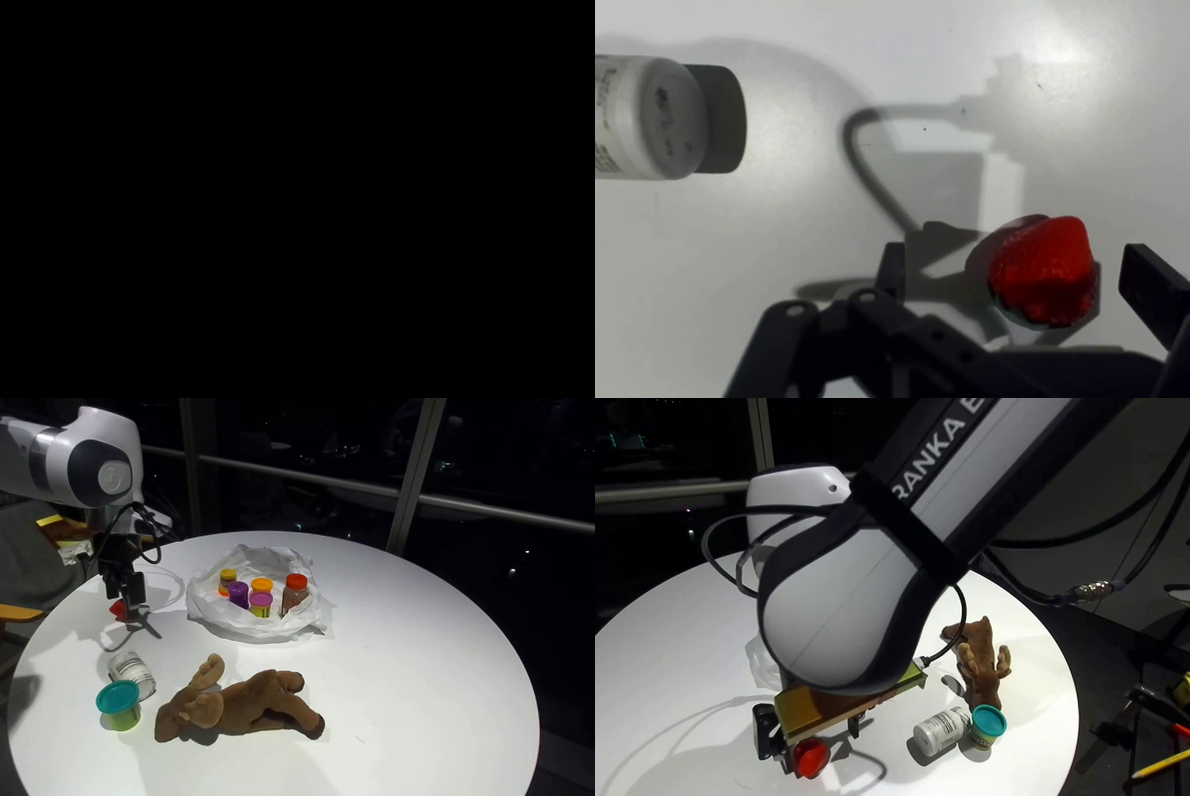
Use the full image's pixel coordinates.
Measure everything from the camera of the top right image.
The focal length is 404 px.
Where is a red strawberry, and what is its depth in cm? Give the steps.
Position in the image: (1046, 262)
Edge pixels: (988, 283), (1093, 267)
Size in the image = √((1093 − 988)² + (283 − 267)²) = 106 px
True size ≈ 4.4 cm
Distance = focal length × true size / size in the image = 404 × 4.4 / 106 = 16.8 cm
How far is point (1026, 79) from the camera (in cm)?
18.0
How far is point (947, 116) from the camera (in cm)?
18.2
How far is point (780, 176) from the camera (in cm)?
18.5
